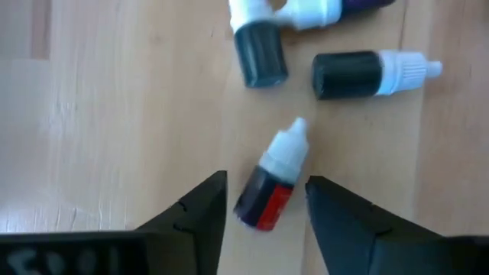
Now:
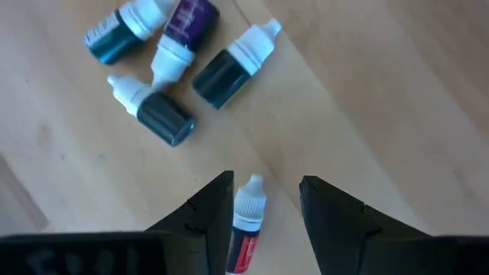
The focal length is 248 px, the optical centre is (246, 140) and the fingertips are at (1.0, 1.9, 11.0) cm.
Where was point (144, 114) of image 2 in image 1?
[245, 35]
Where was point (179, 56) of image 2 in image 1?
[329, 8]
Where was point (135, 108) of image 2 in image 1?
[241, 22]
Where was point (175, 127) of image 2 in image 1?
[264, 68]
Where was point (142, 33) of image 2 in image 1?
out of view
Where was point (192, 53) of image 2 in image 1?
[339, 15]
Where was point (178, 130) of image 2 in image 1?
[265, 75]
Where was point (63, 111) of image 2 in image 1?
out of view
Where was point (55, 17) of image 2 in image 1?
out of view
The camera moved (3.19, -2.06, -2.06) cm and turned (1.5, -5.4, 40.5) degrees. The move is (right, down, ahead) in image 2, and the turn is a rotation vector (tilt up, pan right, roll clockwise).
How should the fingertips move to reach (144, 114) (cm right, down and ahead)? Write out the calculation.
Same point in image 1: (245, 35)
Lens distortion: small
Without the rotation = (245, 35) rotated by (-1.5, 5.4, -40.5) degrees = (202, 60)
Disparity in x = 202 - 144 = 58 px
Pixels from centre = 202 - 246 = -44 px
Depth = (focal length * move right - pixels from centre * move ahead) / disparity = (248 * 3.19 - (-44) * (-2.06)) / 58 = (791.12 - 90.64) / 58 = 700.48 / 58 = 12.1 cm
Right of the camera = (x - centre x) * depth / focal length = (144 - 246) * 12.1 / 248 = -5.0 cm
Down from the camera = (y - centre y) * depth / focal length = (114 - 140) * 12.1 / 248 = -1.3 cm
From the fingertips = (right, down, depth) - fingertips = (-5.0, -1.3, 12.1) - (1.0, 1.9, 11.0) = (-6.0, -3.2, 1.1) cm
If I closed now, would that point be between the fingertips? no
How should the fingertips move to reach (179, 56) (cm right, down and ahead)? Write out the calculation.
Same point in image 1: (329, 8)
Lens distortion: small
Without the rotation = (329, 8) rotated by (-1.5, 5.4, -40.5) degrees = (247, -16)
Disparity in y = -16 - 56 = -72 px
Pixels from centre = -16 - 140 = -156 px
Depth = (focal length * move down - pixels from centre * move ahead) / disparity = (248 * (-2.06) - (-156) * (-2.06)) / (-72) = (-510.88 - 321.36) / (-72) = -832.24 / (-72) = 11.6 cm
Right of the camera = (x - centre x) * depth / focal length = (179 - 246) * 11.6 / 248 = -3.1 cm
Down from the camera = (y - centre y) * depth / focal length = (56 - 140) * 11.6 / 248 = -3.9 cm
From the fingertips = (right, down, depth) - fingertips = (-3.1, -3.9, 11.6) - (1.0, 1.9, 11.0) = (-4.1, -5.8, 0.6) cm
If I closed now, would that point be between the fingertips? no
